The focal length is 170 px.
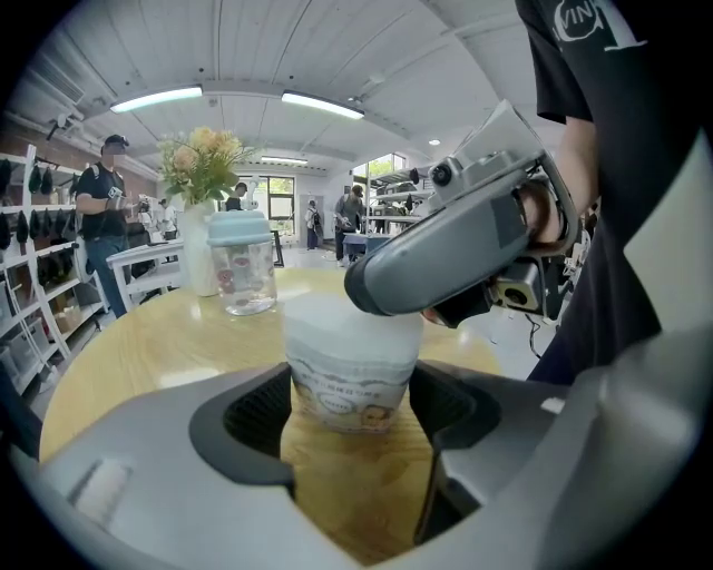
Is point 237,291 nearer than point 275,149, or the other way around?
point 237,291

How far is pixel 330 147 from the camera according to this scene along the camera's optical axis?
3.758 metres

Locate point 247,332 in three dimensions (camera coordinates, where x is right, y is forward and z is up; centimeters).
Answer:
(-12.5, 17.9, -6.1)

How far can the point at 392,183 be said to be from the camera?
10.825 ft

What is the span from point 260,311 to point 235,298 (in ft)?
0.133

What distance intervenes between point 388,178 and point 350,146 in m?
1.695

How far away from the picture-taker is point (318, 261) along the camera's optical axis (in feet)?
12.706

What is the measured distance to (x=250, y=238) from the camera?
205 millimetres

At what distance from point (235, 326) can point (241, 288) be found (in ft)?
0.187

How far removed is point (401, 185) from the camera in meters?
2.824

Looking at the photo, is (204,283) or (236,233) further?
(204,283)

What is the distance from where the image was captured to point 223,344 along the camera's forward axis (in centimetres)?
15.2

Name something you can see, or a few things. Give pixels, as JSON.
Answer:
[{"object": "cotton swab container", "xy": [350, 379]}, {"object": "whitish lid", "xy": [343, 316]}]

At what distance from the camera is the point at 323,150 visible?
3.774 m

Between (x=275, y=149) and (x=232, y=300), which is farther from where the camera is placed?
(x=275, y=149)

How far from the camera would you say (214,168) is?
0.666ft

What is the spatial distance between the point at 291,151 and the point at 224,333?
505.4cm

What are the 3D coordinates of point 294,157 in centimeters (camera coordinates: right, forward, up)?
(-166.0, 409.8, 366.3)
